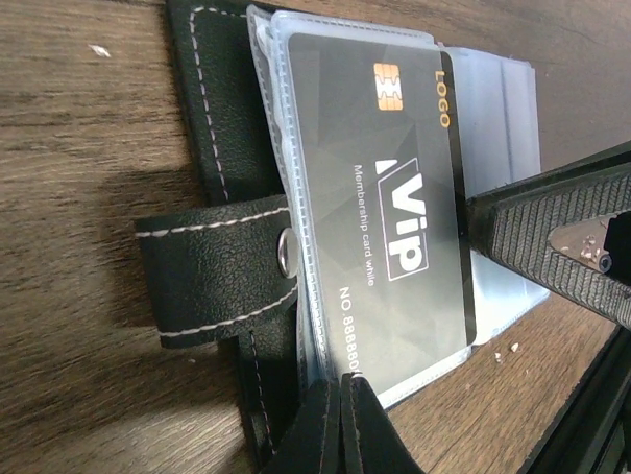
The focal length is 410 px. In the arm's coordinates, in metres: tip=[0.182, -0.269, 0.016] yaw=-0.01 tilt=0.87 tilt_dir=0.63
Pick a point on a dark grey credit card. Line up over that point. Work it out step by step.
Dark grey credit card: pixel (386, 209)
Where the gripper would land: (315, 395)
Gap right in the picture ≈ 0.012 m
Gap up in the picture ≈ 0.045 m
Picture right, in the arm's axes = (cos(yaw), sin(yaw)) = (cos(-0.01), sin(-0.01)) = (1.000, -0.010)
Picture up, in the arm's axes = (-sin(yaw), cos(yaw)) = (0.010, 1.000)
Move = gap right × picture right + gap up × picture up = 0.012 × (1.000, -0.010) + 0.045 × (0.010, 1.000) = (0.012, 0.045) m
Target = tip + move = (0.182, -0.269) + (0.012, 0.045) = (0.194, -0.224) m
Length of the move = √(0.012² + 0.045²) = 0.047 m
Lined up before moving (within 0.02 m)? 0.047 ≥ 0.02, so no
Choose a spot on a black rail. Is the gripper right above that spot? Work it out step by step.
Black rail: pixel (616, 418)
Where the gripper would land: (315, 395)
Gap right in the picture ≈ 0.269 m
Gap up in the picture ≈ -0.073 m
Picture right, in the arm's axes = (cos(yaw), sin(yaw)) = (cos(-0.01), sin(-0.01)) = (1.000, -0.010)
Picture up, in the arm's axes = (-sin(yaw), cos(yaw)) = (0.010, 1.000)
Move = gap right × picture right + gap up × picture up = 0.269 × (1.000, -0.010) + (-0.073) × (0.010, 1.000) = (0.268, -0.076) m
Target = tip + move = (0.182, -0.269) + (0.268, -0.076) = (0.450, -0.345) m
Length of the move = √(0.268² + (-0.076)²) = 0.279 m
Lined up (within 0.02 m)? 0.279 ≥ 0.02, so no
